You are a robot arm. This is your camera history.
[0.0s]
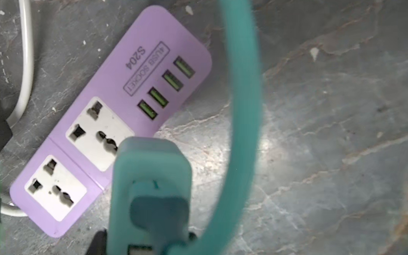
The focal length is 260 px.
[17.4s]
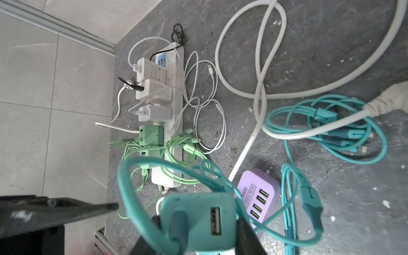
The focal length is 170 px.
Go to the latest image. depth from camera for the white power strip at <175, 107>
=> 0.368 meters
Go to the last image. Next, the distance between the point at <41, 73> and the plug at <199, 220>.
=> 0.784 meters
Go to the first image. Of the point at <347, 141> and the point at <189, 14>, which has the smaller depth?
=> The point at <189, 14>
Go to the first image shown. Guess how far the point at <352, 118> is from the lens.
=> 0.181 meters
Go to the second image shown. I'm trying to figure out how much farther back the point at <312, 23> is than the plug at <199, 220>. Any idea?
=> 0.145 meters
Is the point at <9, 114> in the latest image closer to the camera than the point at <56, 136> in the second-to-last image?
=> No
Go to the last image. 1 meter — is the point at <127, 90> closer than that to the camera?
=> Yes
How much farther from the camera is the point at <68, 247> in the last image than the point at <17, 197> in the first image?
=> 0.433 meters
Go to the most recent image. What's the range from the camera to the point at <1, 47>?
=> 0.515 meters
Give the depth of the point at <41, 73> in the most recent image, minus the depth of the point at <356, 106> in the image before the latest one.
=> 0.402 meters
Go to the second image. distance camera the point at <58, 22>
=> 0.602 meters
